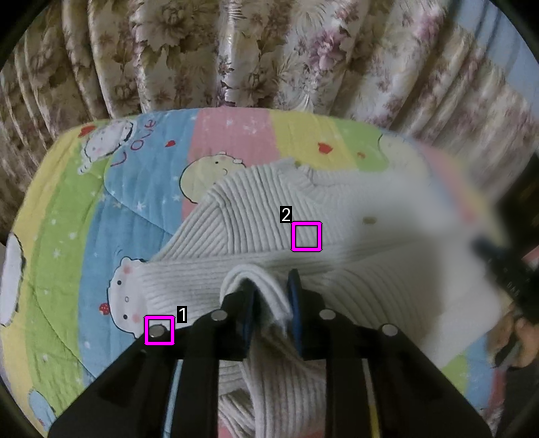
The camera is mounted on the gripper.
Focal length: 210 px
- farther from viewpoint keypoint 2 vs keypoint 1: Keypoint 2.
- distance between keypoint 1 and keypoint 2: 152 millimeters.
